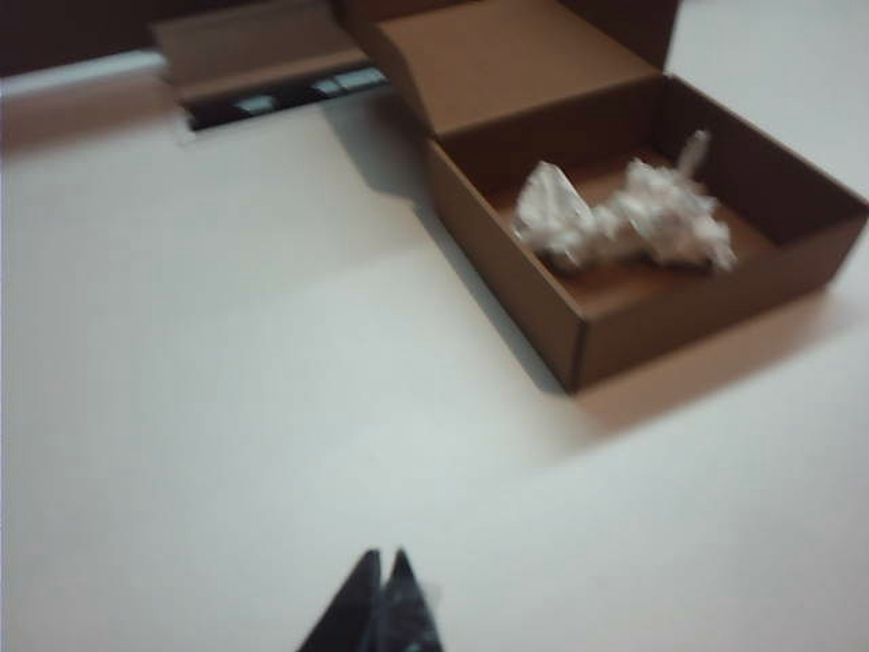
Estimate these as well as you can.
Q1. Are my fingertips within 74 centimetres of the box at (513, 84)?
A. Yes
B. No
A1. A

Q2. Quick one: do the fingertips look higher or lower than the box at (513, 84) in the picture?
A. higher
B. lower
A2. B

